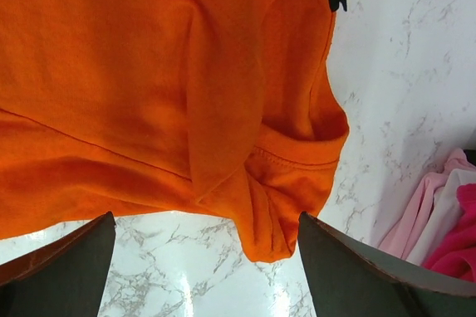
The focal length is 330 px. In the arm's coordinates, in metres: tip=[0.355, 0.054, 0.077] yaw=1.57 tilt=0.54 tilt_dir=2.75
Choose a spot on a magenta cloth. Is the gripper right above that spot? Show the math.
Magenta cloth: pixel (453, 259)
Where the gripper would land: (190, 190)
Offset right in the picture ≈ 0.165 m
Offset up in the picture ≈ -0.051 m
Picture right, in the arm's axes = (cos(yaw), sin(yaw)) = (cos(1.57), sin(1.57)) = (0.001, 1.000)
Picture up, in the arm's axes = (-sin(yaw), cos(yaw)) = (-1.000, 0.001)
Move = offset right * picture right + offset up * picture up = 0.165 * (0.001, 1.000) + (-0.051) * (-1.000, 0.001) = (0.051, 0.165) m
Goal = tip + move = (0.355, 0.054) + (0.051, 0.165) = (0.406, 0.219) m
Length of the move = sqrt(0.051^2 + 0.165^2) = 0.173 m
Lined up (within 0.02 m)? 0.173 >= 0.02, so no
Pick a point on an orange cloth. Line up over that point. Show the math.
Orange cloth: pixel (123, 95)
Where the gripper would land: (190, 190)
Offset right in the picture ≈ -0.032 m
Offset up in the picture ≈ 0.051 m
Picture right, in the arm's axes = (cos(yaw), sin(yaw)) = (cos(1.57), sin(1.57)) = (0.001, 1.000)
Picture up, in the arm's axes = (-sin(yaw), cos(yaw)) = (-1.000, 0.001)
Move = offset right * picture right + offset up * picture up = -0.032 * (0.001, 1.000) + 0.051 * (-1.000, 0.001) = (-0.051, -0.032) m
Goal = tip + move = (0.355, 0.054) + (-0.051, -0.032) = (0.304, 0.022) m
Length of the move = sqrt((-0.051)^2 + (-0.032)^2) = 0.060 m
Lined up to begin with (within 0.02 m)? 0.060 >= 0.02, so no
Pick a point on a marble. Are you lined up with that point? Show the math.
Marble: pixel (189, 309)
Where the gripper would land: (190, 190)
Offset right in the picture ≈ 0.003 m
Offset up in the picture ≈ -0.117 m
Picture right, in the arm's axes = (cos(yaw), sin(yaw)) = (cos(1.57), sin(1.57)) = (0.001, 1.000)
Picture up, in the arm's axes = (-sin(yaw), cos(yaw)) = (-1.000, 0.001)
Move = offset right * picture right + offset up * picture up = 0.003 * (0.001, 1.000) + (-0.117) * (-1.000, 0.001) = (0.117, 0.003) m
Goal = tip + move = (0.355, 0.054) + (0.117, 0.003) = (0.472, 0.057) m
Length of the move = sqrt(0.117^2 + 0.003^2) = 0.117 m
Lined up (within 0.02 m)? 0.117 >= 0.02, so no
